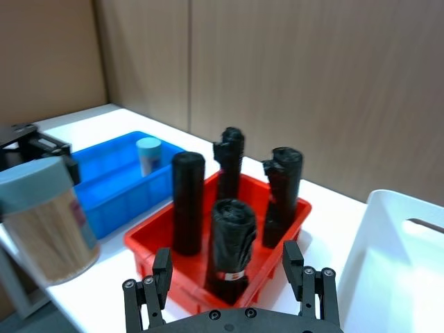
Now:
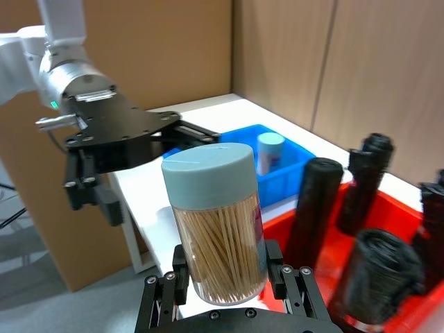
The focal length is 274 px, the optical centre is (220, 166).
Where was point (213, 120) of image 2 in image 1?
[91, 131]
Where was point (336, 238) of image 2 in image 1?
hidden
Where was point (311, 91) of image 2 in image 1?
[183, 97]
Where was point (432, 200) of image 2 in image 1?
[271, 172]
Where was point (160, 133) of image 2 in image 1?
[17, 146]
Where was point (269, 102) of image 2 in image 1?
[148, 109]
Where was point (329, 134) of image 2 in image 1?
[204, 133]
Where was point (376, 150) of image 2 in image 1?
[232, 140]
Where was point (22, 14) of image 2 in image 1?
out of view
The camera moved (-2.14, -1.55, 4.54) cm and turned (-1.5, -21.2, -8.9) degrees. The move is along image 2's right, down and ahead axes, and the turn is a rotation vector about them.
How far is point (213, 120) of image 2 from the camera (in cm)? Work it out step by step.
Same point in image 1: (91, 131)
Lens distortion: small
Without the rotation = (91, 131) rotated by (1.5, 21.2, 8.9) degrees = (207, 117)
Disparity in x = 207 - 213 = -6 px, too small to triangulate
Depth ~ 79.3 cm
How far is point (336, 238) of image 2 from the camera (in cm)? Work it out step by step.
Same point in image 1: hidden, so can't triangulate
Depth ~ 42.0 cm
